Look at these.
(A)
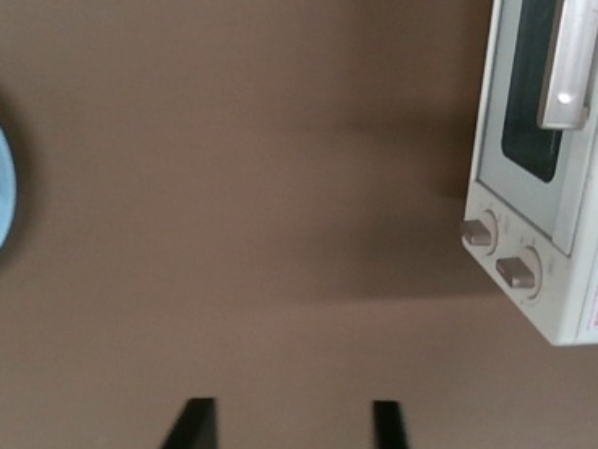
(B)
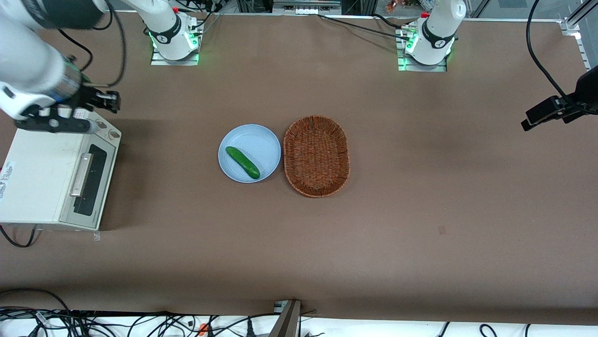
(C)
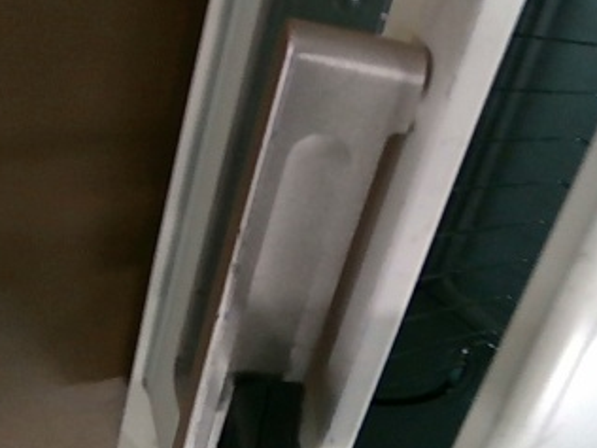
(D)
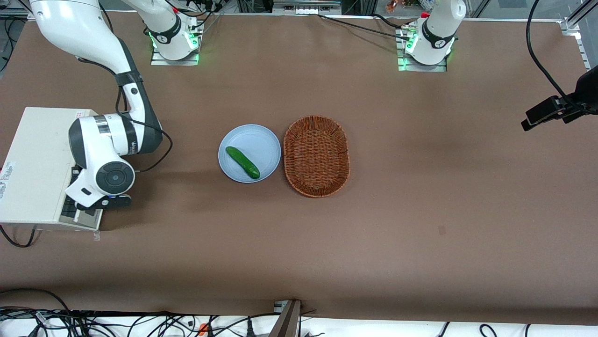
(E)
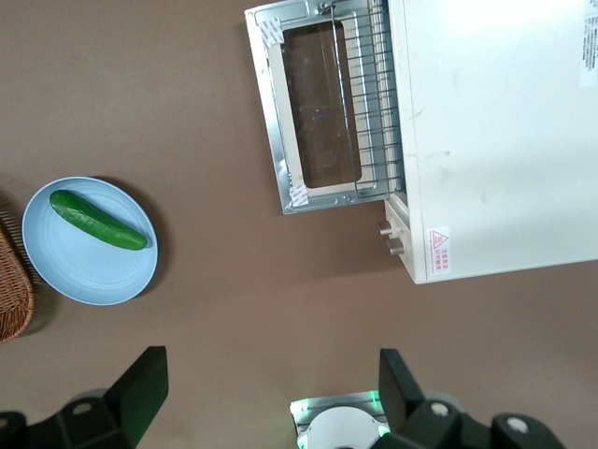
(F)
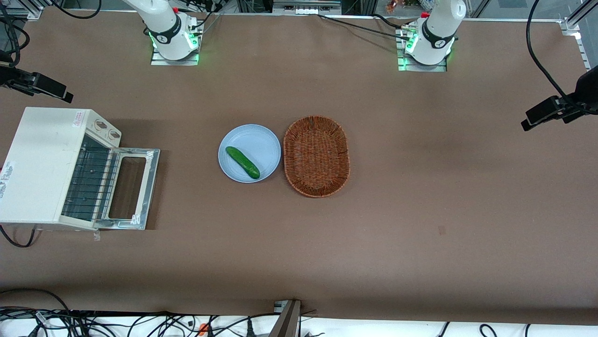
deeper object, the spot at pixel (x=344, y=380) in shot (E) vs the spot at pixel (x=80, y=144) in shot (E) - the spot at pixel (x=344, y=380) in shot (E)
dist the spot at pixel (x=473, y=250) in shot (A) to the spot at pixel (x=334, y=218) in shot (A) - 12.8cm
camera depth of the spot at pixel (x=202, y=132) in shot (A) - 52.2cm
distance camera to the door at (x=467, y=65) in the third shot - 12.9cm
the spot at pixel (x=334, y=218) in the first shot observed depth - 56.8cm
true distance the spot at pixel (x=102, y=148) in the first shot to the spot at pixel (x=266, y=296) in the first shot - 19.5cm
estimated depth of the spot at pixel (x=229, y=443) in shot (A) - 64.5cm
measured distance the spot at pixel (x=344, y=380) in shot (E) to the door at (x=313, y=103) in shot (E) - 50.8cm
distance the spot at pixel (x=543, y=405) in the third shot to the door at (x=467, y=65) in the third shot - 9.3cm
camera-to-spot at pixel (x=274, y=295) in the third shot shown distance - 14.6cm
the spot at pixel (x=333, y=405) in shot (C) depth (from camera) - 15.2cm
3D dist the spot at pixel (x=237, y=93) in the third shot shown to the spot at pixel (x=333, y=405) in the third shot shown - 15.0cm
